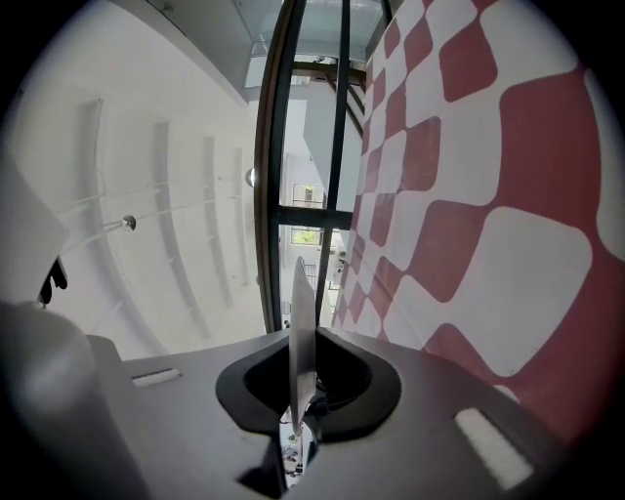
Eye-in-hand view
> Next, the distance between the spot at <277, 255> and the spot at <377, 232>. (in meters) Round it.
0.35m
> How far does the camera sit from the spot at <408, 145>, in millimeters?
152mm
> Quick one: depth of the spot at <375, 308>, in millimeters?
213mm
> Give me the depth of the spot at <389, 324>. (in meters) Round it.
0.17m
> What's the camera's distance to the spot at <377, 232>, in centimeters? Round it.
24cm
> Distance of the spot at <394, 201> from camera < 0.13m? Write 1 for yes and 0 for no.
0
